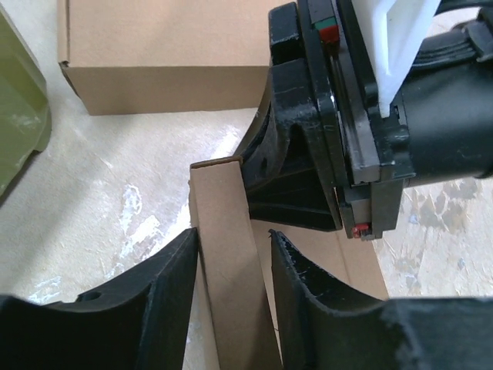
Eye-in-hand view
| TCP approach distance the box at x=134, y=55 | 4.1 inches |
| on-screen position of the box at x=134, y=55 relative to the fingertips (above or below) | Above |
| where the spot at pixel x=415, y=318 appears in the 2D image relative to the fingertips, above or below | Below |
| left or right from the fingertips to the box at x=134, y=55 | Left |
